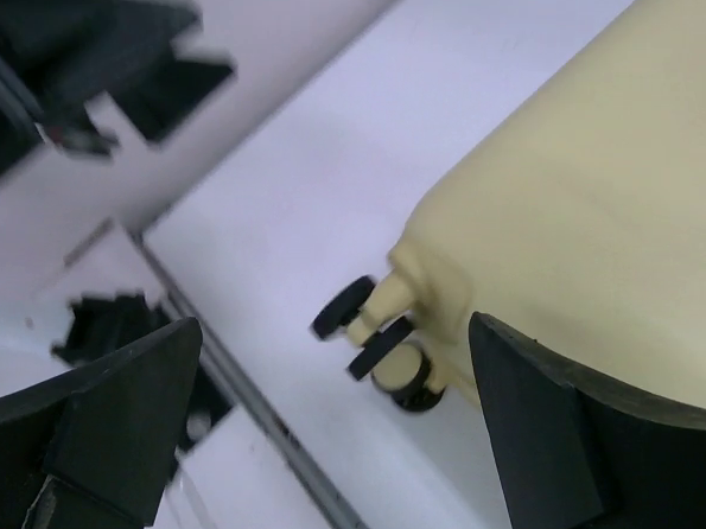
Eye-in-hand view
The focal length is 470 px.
<question>Between the spot at pixel column 396, row 373 and the spot at pixel column 532, row 145, which is at greater depth?</question>
<answer>The spot at pixel column 396, row 373</answer>
<question>Compute the depth of the spot at pixel column 462, row 122 in camera coordinates.</question>
<answer>56.9 cm</answer>
<question>the depth at the spot at pixel column 156, row 364?</question>
<answer>11.4 cm</answer>
<question>I want to know how far the spot at pixel column 241, row 229 is from the camera.</question>
<answer>60.8 cm</answer>
